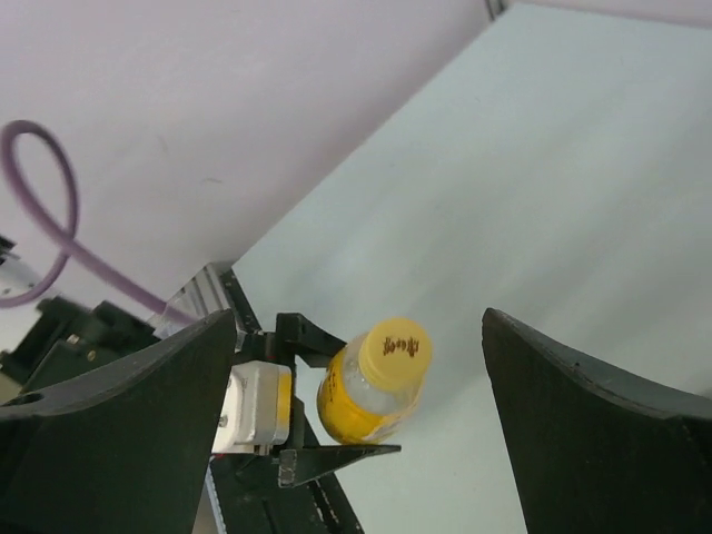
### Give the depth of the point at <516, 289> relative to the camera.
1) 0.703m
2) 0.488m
2)

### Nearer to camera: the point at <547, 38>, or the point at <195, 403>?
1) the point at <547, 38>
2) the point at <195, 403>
2)

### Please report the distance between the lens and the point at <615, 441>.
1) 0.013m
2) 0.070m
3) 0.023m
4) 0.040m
2)

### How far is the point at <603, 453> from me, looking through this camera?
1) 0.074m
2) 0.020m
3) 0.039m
1)

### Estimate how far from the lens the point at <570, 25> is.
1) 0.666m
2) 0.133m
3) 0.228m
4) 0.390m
1)

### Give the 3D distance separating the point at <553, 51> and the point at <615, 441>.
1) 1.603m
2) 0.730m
2)

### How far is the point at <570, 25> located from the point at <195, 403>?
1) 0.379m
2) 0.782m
2)

